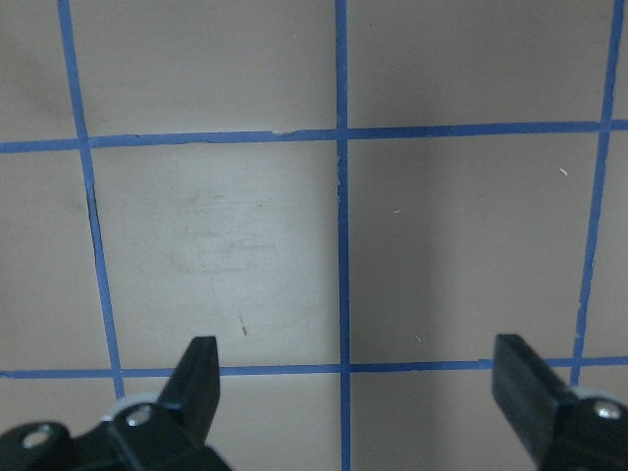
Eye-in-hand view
<question>Any idea how far the surface at (61,306) is from the surface at (220,222)?</question>
<answer>0.188 meters.</answer>
<question>From where this photo was taken, how far away is the surface at (278,337)?</question>
<answer>0.471 meters.</answer>
<question>Find which of the surface at (87,26) and the surface at (195,415) lies farther from the camera.</question>
<answer>The surface at (87,26).</answer>
<question>Checking: how far is the surface at (305,55) from the surface at (93,372)?</question>
<answer>0.386 meters.</answer>
<question>depth from camera for the surface at (220,222)</question>
<answer>0.442 meters.</answer>
<question>How far does the surface at (61,306) lie from the point of view of this shot?</question>
<answer>0.464 meters.</answer>
